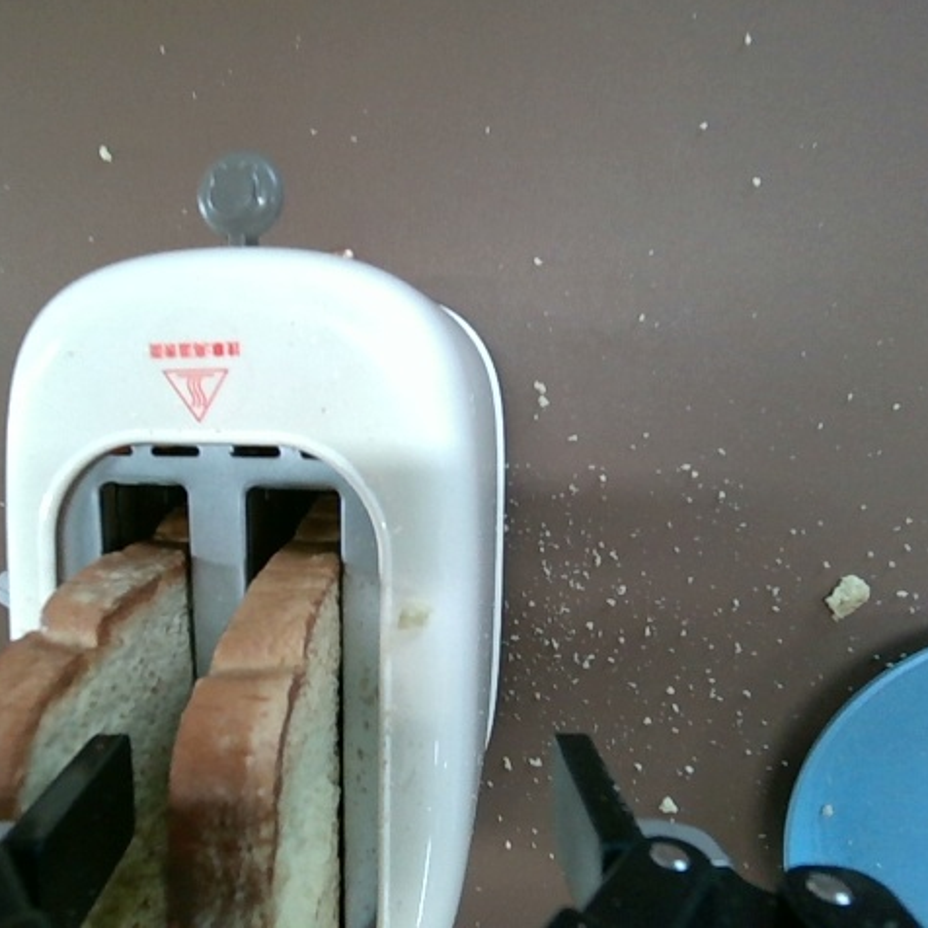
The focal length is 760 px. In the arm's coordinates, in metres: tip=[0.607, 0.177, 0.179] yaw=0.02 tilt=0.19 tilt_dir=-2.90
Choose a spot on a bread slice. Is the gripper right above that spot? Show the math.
Bread slice: at (270, 743)
Where the gripper would land: (343, 753)
Offset right in the image ≈ -0.006 m
Offset up in the image ≈ 0.017 m
Image right, in the arm's axes = (cos(yaw), sin(yaw)) = (cos(0.02), sin(0.02)) = (1.000, 0.020)
Image up, in the arm's axes = (-sin(yaw), cos(yaw)) = (-0.020, 1.000)
Move = offset right × image right + offset up × image up = -0.006 × (1.000, 0.020) + 0.017 × (-0.020, 1.000) = (-0.006, 0.017) m
New position = tip + move = (0.607, 0.177) + (-0.006, 0.017) = (0.601, 0.194) m
Distance to move = √((-0.006)² + 0.017²) = 0.018 m
Lined up (within 0.02 m)? 0.018 < 0.02, so yes
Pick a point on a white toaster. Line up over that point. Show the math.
White toaster: at (258, 414)
Where the gripper would land: (343, 753)
Offset right in the image ≈ -0.028 m
Offset up in the image ≈ 0.073 m
Image right, in the arm's axes = (cos(yaw), sin(yaw)) = (cos(0.02), sin(0.02)) = (1.000, 0.020)
Image up, in the arm's axes = (-sin(yaw), cos(yaw)) = (-0.020, 1.000)
Move = offset right × image right + offset up × image up = -0.028 × (1.000, 0.020) + 0.073 × (-0.020, 1.000) = (-0.029, 0.072) m
New position = tip + move = (0.607, 0.177) + (-0.029, 0.072) = (0.578, 0.249) m
Distance to move = √((-0.029)² + 0.072²) = 0.078 m
Lined up before moving (within 0.02 m)? 0.078 ≥ 0.02, so no
